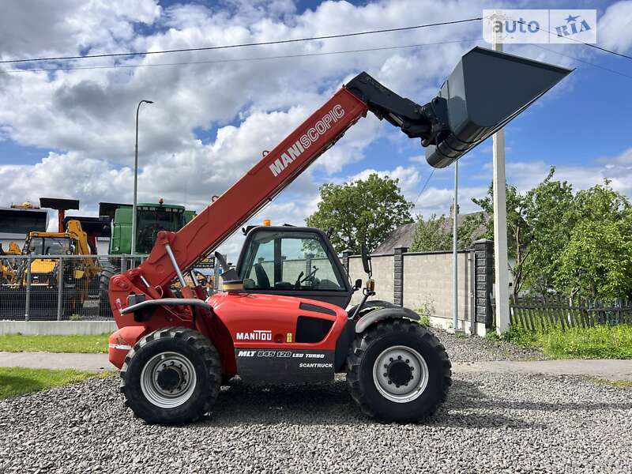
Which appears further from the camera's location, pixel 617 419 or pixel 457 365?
pixel 457 365

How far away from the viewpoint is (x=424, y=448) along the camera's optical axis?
14.6 ft

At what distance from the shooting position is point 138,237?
15680 mm

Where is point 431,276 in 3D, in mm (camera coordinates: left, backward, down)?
(-3266, -14023, 1126)

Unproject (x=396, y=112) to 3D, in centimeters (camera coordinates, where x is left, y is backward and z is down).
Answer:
(-97, -598, -150)

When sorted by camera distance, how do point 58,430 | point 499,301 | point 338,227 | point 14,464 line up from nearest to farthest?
1. point 14,464
2. point 58,430
3. point 499,301
4. point 338,227

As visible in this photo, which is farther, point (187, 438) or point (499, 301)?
point (499, 301)

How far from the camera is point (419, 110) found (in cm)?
597

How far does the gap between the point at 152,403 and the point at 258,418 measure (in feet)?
3.65

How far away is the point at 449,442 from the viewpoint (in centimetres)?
459

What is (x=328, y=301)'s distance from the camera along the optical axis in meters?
5.88

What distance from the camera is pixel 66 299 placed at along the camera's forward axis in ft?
41.5

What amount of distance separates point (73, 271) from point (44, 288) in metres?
0.84

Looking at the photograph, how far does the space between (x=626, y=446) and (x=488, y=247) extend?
7.68m

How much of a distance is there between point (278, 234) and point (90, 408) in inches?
115

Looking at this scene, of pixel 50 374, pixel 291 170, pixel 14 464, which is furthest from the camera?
pixel 50 374

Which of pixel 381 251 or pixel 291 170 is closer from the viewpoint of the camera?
pixel 291 170

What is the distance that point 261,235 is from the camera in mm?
6137

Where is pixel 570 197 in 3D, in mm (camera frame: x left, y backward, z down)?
(-10455, -20391, -1605)

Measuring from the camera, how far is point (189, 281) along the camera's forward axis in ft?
21.0

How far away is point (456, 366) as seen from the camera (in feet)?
28.8

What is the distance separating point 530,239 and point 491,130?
1716 cm

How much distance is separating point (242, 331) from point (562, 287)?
476 inches
